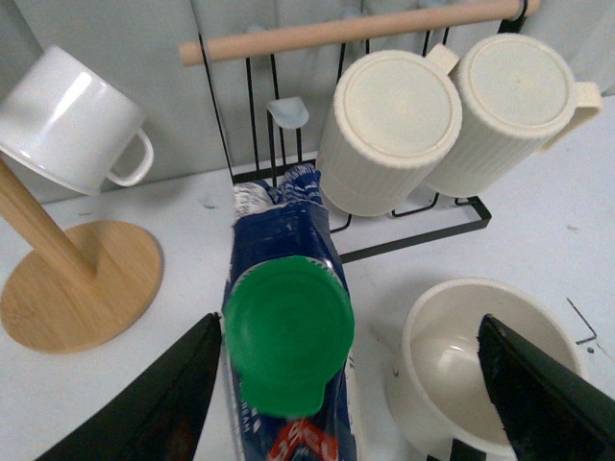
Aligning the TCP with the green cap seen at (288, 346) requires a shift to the left.
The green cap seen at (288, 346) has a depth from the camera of 3.2 inches.
